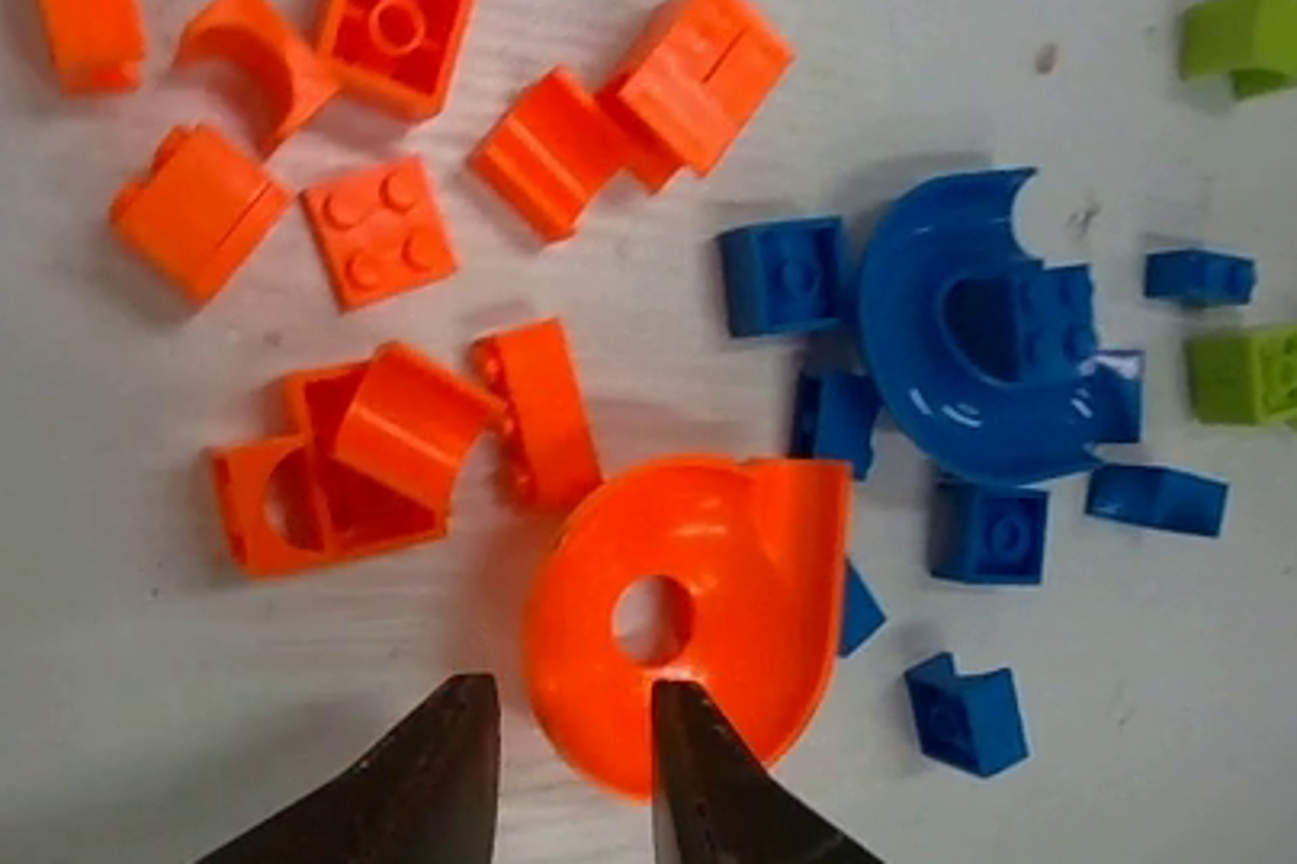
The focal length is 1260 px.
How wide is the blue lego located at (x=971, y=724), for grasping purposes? 1.6 cm.
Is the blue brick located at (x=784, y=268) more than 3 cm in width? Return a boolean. False
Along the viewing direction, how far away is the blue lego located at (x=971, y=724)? 19.7 cm.
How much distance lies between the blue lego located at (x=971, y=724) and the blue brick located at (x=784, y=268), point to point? 7.6 cm.
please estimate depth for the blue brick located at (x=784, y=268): 18.0 cm.
